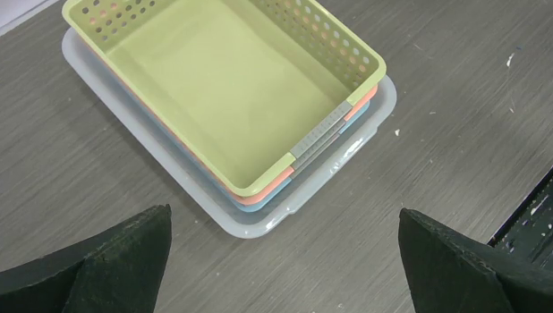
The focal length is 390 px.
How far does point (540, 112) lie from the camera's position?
22.46 inches

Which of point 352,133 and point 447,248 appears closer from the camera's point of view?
point 447,248

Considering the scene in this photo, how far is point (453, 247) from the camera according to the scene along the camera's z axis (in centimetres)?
9.7

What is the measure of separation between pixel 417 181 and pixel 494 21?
0.317 meters

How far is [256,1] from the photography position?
507 mm

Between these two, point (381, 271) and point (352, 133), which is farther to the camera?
point (381, 271)

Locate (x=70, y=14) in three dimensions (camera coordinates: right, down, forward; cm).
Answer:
(-22.2, -15.2, 42.5)

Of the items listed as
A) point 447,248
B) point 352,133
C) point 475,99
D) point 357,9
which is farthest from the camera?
point 357,9

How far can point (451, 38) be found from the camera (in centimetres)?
61.1

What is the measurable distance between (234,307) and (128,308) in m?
0.391

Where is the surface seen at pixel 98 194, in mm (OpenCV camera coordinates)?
(-235, 51, 516)

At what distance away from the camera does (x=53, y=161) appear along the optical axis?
0.530 meters

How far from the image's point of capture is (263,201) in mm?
408

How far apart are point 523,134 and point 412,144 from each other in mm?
171

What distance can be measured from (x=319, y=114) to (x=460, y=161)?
0.761 feet

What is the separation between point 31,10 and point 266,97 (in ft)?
1.367

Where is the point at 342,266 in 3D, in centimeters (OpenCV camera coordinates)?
(8.5, 14.2, 49.2)

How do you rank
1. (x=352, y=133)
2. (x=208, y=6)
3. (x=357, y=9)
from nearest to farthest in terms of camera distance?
(x=352, y=133), (x=208, y=6), (x=357, y=9)

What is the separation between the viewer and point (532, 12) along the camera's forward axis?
0.632 meters

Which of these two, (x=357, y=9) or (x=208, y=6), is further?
(x=357, y=9)

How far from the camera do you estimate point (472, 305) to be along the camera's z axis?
8.6cm

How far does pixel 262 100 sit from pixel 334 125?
12.4 cm

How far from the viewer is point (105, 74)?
46.0cm
